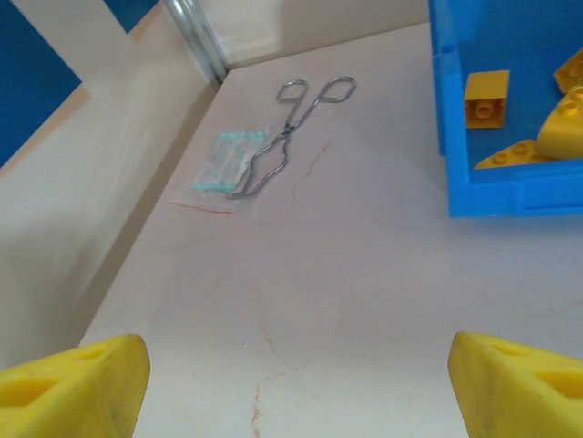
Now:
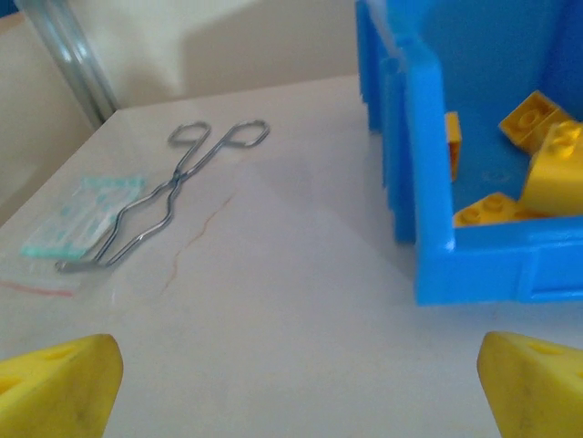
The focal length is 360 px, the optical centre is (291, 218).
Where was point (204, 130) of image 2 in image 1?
[303, 88]
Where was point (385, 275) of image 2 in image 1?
[437, 199]
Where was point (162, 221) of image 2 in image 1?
[282, 164]
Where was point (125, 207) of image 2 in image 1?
[255, 154]
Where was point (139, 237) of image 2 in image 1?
[268, 176]
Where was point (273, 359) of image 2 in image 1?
[361, 249]
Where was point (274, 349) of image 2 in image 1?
[361, 244]
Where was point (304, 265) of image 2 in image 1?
[382, 193]
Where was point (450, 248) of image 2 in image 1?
[466, 183]
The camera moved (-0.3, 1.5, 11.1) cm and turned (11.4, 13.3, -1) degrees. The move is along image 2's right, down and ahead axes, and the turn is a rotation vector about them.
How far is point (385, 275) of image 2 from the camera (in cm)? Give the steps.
Same point in image 1: (437, 199)
Lens distortion: small
With the camera's turn undone = (437, 199) rotated by (-11.4, -13.3, 1) degrees = (347, 272)
Shift in x = 347 − 385 = -38 px
Pixels from centre = 347 − 291 = 56 px
Depth = (focal length × move right − pixels from centre × move ahead) / shift = (360 × (-0.3) − 56 × 11.1) / (-38) = (-108 − 621.6) / (-38) = -729.6 / (-38) = 19.2 cm
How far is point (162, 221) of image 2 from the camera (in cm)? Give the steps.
Same point in image 1: (282, 164)
Lens distortion: small
With the camera's turn undone = (282, 164) rotated by (-11.4, -13.3, 1) degrees = (197, 235)
Shift in x = 197 − 162 = 35 px
Pixels from centre = 197 − 291 = -94 px
Depth = (focal length × move right − pixels from centre × move ahead) / shift = (360 × (-0.3) − (-94) × 11.1) / 35 = (-108 − (-1043.4)) / 35 = 935.4 / 35 = 26.7 cm
